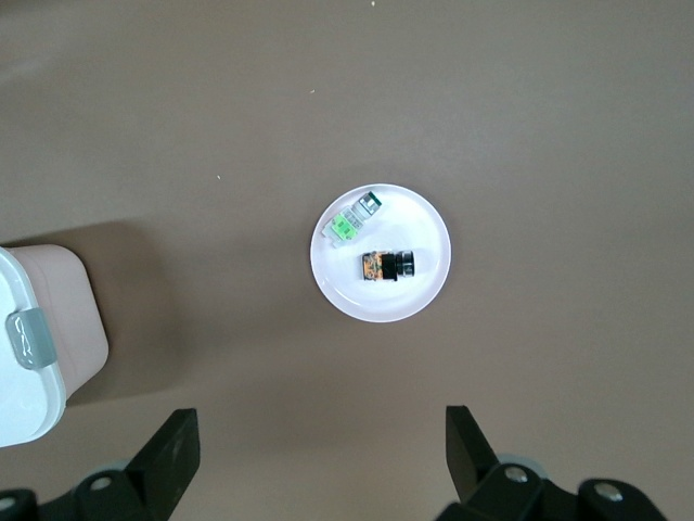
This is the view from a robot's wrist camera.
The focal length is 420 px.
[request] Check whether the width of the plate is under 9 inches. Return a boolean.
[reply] True
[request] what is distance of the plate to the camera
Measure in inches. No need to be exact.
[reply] 22 inches
